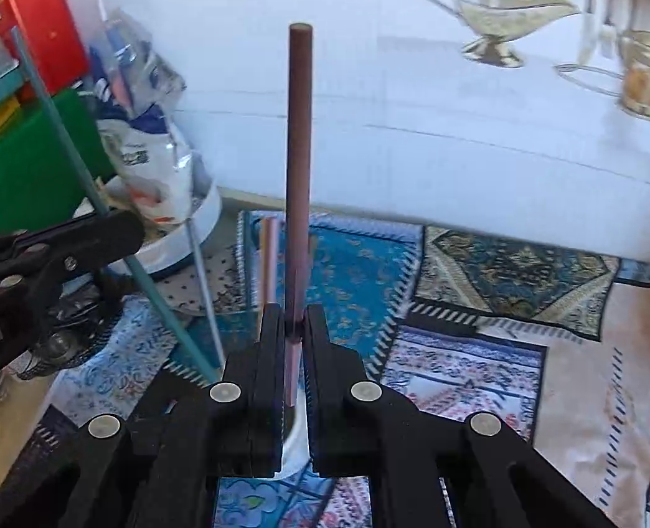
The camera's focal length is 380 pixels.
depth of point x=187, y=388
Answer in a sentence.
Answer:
From the viewpoint of this photo, point x=187, y=388 is 38.8 centimeters away.
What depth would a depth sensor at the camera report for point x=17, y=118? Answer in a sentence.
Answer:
By my estimate, point x=17, y=118 is 37.1 centimeters from the camera.
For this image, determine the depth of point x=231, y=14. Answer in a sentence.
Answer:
Point x=231, y=14 has a depth from the camera of 31.1 centimeters.
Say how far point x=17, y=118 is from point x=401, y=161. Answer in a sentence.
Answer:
The distance from point x=17, y=118 to point x=401, y=161 is 50.4 centimeters.
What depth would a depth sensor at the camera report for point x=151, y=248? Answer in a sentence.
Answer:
The image puts point x=151, y=248 at a depth of 38.8 centimeters.
